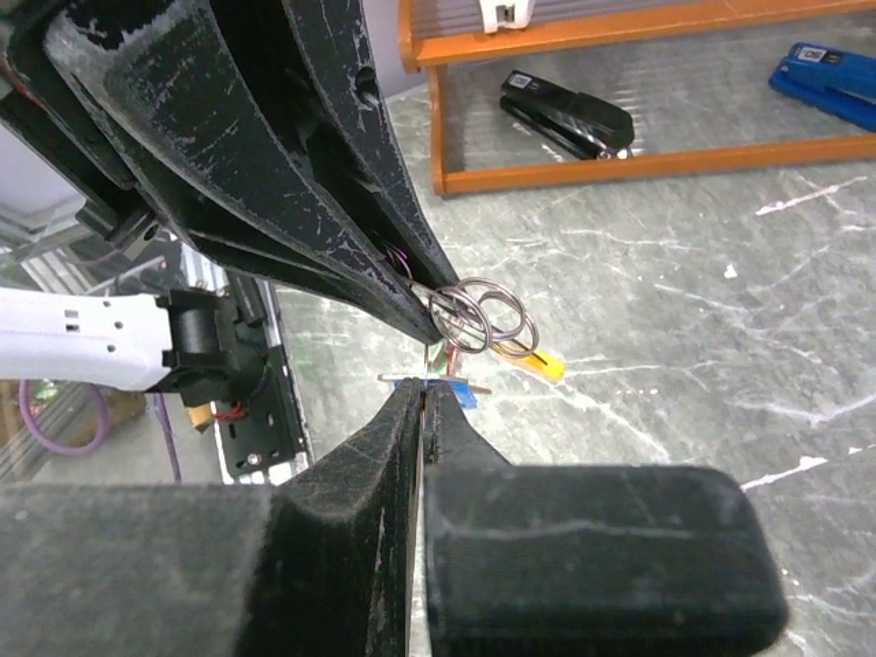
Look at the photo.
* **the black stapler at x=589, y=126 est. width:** 5.4 cm
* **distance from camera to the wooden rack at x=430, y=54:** 43.1 cm
